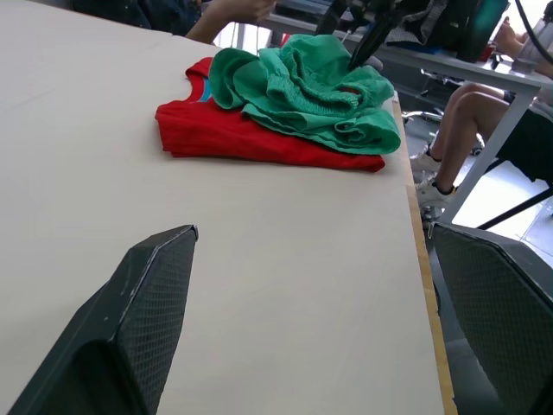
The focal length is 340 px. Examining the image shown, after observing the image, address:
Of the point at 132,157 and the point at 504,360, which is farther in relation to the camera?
the point at 132,157

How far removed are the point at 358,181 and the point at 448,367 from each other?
0.180m

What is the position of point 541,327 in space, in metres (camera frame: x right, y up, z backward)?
(0.048, -0.022, -0.060)

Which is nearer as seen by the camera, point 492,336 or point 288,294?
point 492,336

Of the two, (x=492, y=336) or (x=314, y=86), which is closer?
(x=492, y=336)

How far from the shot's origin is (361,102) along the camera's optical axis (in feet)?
1.296

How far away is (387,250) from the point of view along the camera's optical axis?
0.262 metres

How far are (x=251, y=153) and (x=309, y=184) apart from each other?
6.1 cm

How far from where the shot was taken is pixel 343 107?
15.09 inches

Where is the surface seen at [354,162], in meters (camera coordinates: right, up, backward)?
(0.079, 0.044, -0.341)

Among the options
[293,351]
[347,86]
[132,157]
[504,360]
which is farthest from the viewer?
[347,86]

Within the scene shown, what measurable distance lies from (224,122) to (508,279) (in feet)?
1.035

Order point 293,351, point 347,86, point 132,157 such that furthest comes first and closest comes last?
point 347,86 → point 132,157 → point 293,351

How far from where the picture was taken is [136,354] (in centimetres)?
6.1

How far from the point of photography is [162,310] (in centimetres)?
7.3

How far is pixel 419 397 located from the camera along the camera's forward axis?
0.173 meters

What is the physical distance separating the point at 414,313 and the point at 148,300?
19.7 centimetres

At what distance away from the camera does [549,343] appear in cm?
5.9

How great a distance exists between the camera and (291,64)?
39.3cm

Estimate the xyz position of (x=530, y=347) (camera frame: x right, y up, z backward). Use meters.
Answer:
(0.048, -0.026, -0.063)

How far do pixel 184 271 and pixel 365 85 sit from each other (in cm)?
38.1

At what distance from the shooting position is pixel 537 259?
0.069 meters

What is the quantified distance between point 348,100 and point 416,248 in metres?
0.186
